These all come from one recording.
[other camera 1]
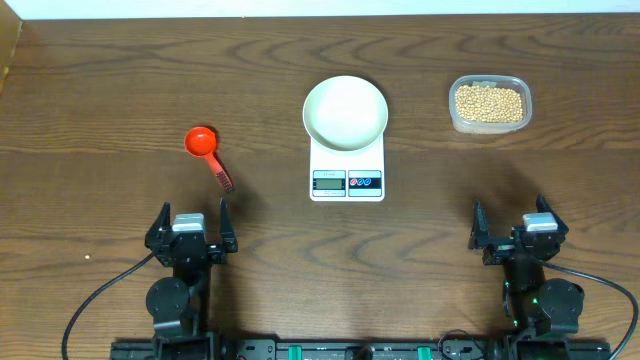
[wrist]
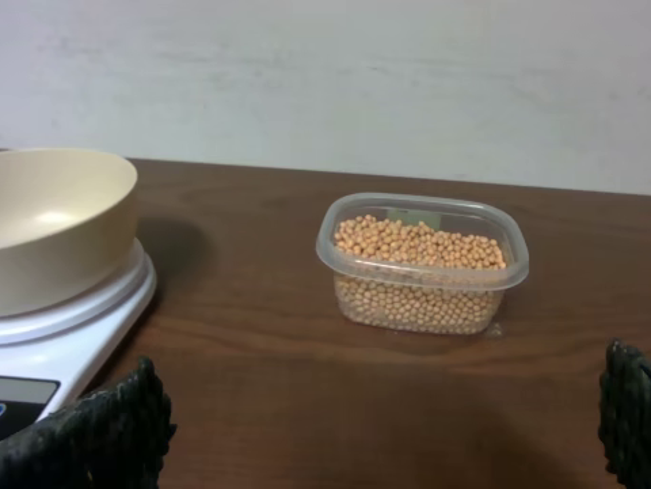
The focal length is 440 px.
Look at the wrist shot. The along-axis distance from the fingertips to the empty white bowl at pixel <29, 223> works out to 26.8 cm.
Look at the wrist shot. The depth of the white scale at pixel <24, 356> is 28.3 cm.
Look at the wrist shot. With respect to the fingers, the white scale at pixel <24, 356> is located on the left.
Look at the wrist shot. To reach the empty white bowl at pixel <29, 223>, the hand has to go left.
